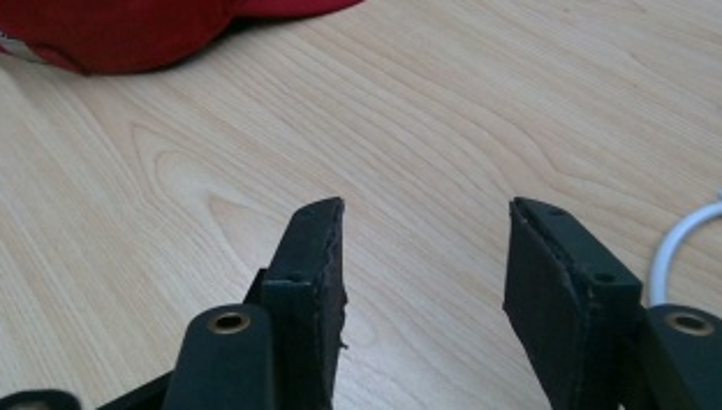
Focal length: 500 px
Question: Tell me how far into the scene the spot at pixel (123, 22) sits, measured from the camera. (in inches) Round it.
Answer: roughly 11 inches

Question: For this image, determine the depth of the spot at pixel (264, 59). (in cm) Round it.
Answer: roughly 30 centimeters

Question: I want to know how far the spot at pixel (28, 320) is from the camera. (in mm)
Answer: roughly 193 millimeters

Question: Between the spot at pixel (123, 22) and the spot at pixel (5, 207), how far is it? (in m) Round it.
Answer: roughly 0.11 meters

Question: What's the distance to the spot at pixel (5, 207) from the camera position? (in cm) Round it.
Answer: roughly 23 centimeters

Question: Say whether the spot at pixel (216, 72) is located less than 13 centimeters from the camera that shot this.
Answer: no

